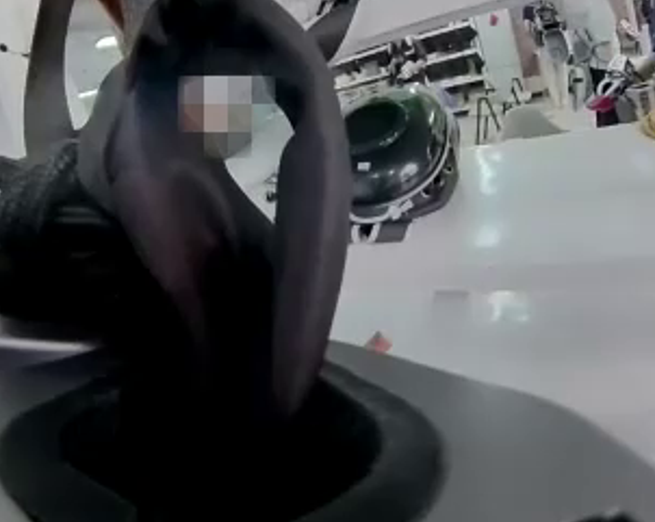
From the viewpoint of this photo, the spot at pixel (521, 206) is 73.8 centimeters away.
Between the spot at pixel (391, 5) and the spot at pixel (389, 273), the one closer to the camera is the spot at pixel (391, 5).
Measured from the camera, the spot at pixel (400, 120) is 72.7 centimeters away.
In this image, the depth of the spot at pixel (463, 1) is roughly 34.5 centimeters.
The camera sees the spot at pixel (421, 172) at a depth of 72.7 centimeters.
From the lens, the spot at pixel (439, 120) is about 78.5 centimeters away.
